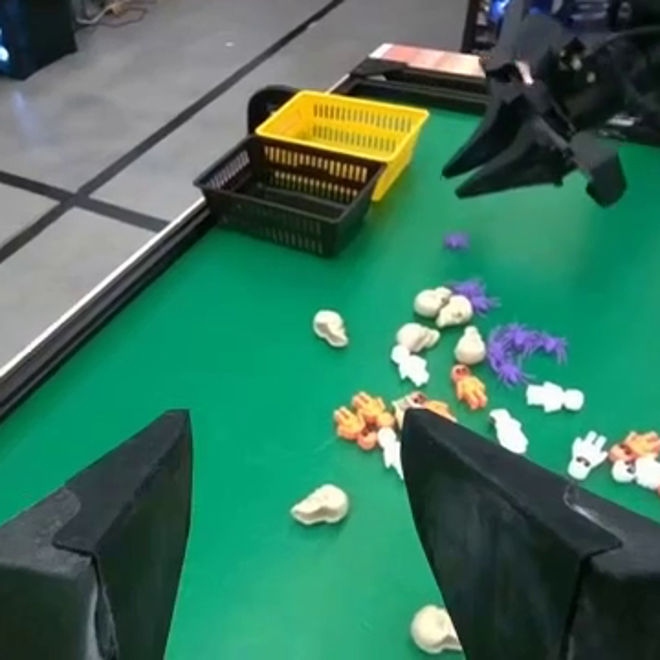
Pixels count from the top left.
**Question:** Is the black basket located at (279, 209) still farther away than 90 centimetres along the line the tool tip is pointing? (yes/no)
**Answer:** no

